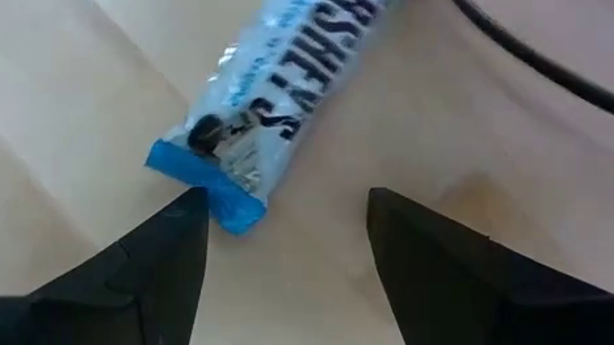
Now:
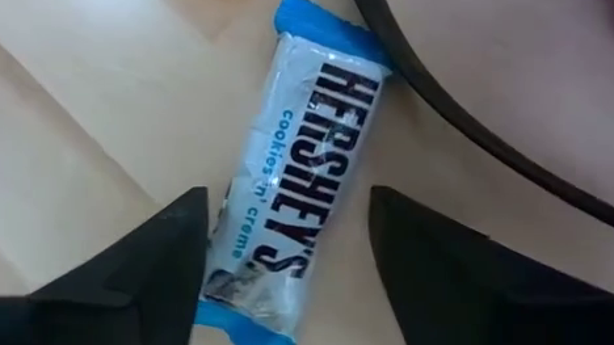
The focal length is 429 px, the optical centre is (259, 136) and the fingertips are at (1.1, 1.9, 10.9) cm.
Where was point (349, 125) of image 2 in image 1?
[374, 1]
